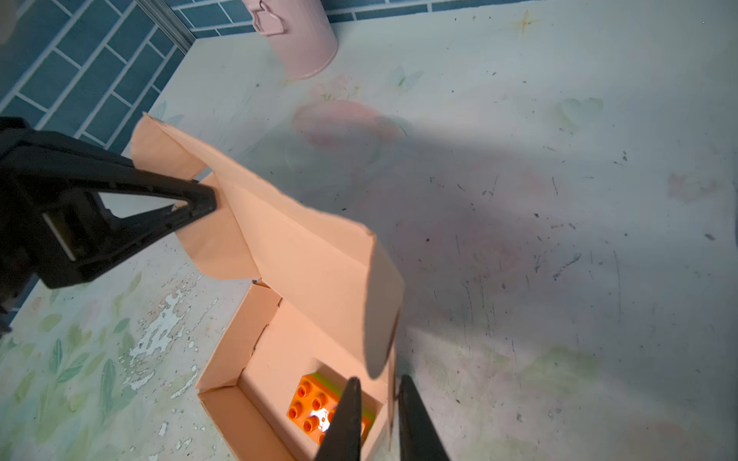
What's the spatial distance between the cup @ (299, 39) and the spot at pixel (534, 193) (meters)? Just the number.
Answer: 0.352
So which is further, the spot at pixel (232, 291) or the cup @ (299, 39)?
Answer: cup @ (299, 39)
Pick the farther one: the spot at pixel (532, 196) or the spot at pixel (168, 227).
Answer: spot at pixel (532, 196)
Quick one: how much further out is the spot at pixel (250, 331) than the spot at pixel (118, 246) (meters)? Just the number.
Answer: 0.098
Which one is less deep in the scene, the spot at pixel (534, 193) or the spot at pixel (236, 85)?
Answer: spot at pixel (534, 193)
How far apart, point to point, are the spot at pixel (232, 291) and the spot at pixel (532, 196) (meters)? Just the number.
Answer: 0.331
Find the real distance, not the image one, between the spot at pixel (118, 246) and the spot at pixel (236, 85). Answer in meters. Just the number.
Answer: 0.413
